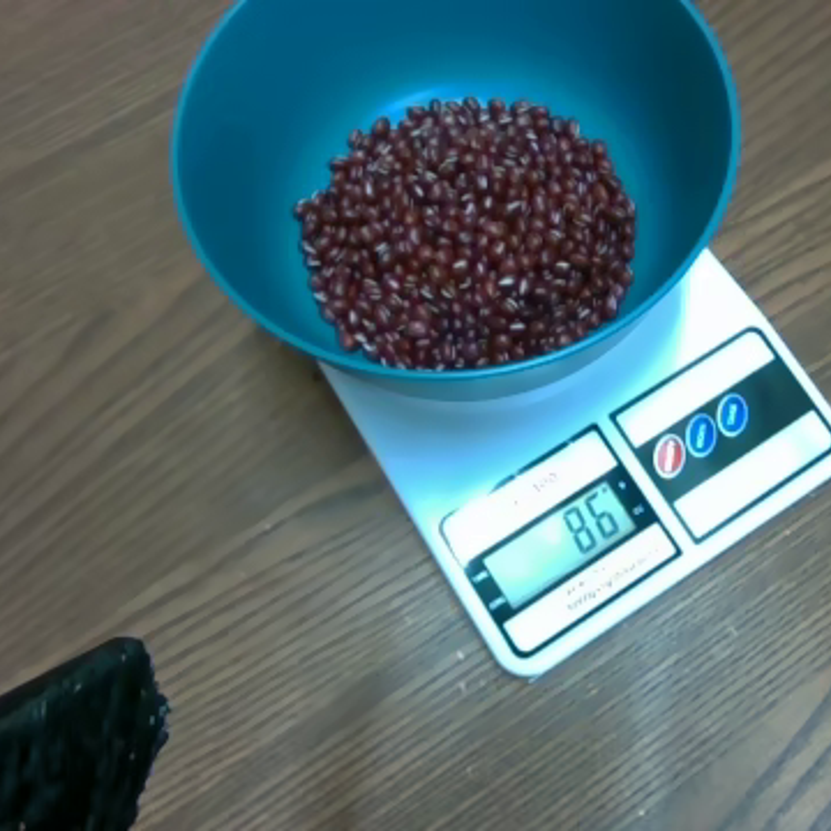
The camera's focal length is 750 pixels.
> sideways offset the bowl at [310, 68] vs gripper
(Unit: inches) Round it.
Roughly 3 in left for the bowl at [310, 68].
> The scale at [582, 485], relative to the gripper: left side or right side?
Looks like right.
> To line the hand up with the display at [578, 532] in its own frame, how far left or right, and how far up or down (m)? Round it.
Go 0.02 m right and 0.08 m down.
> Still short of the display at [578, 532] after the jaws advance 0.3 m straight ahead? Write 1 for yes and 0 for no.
0
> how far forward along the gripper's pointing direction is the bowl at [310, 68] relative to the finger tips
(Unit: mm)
Around 219 mm forward.
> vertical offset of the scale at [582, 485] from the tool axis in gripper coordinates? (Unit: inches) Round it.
Go 3 in down.
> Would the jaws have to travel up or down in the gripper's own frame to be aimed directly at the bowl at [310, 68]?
It's up in the gripper's frame.
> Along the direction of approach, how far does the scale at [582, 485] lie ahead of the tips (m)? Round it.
Looks like 0.16 m.
